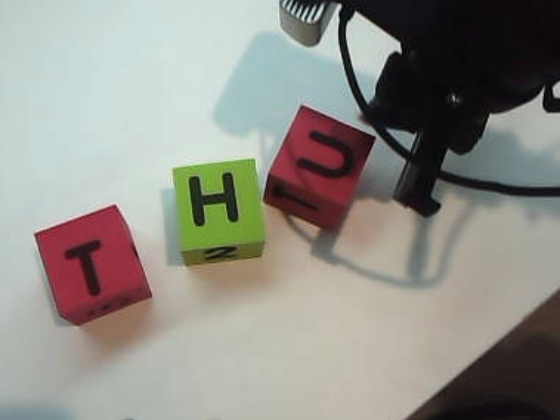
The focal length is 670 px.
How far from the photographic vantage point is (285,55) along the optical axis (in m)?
0.479

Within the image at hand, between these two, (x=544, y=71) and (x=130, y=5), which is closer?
(x=544, y=71)

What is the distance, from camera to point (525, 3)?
273 millimetres

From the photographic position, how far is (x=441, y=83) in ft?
1.055

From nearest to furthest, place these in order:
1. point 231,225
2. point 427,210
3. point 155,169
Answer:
point 427,210 → point 231,225 → point 155,169

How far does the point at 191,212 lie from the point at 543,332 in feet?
3.255

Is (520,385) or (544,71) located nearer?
(544,71)

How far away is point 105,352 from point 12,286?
0.244 ft

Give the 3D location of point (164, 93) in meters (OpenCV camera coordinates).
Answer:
(-0.081, -0.082, 0.464)

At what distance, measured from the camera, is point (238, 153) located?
0.457 meters

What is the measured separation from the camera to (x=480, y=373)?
1189 millimetres

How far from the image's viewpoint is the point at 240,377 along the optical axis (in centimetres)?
41.8

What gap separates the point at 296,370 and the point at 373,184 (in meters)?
0.133

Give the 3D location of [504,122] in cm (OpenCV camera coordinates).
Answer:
(15.6, -6.2, 47.7)

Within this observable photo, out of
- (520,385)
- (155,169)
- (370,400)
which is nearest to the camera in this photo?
(370,400)

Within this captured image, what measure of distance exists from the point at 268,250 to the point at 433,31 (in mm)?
187

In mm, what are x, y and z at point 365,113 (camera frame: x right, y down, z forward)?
(51, -58, 400)

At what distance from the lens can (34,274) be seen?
0.424m

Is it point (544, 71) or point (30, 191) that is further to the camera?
point (30, 191)

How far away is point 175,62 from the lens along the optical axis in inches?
18.54

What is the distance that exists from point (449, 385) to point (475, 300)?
2.18 inches

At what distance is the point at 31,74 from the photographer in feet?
1.510

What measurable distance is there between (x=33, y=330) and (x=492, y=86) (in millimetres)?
302
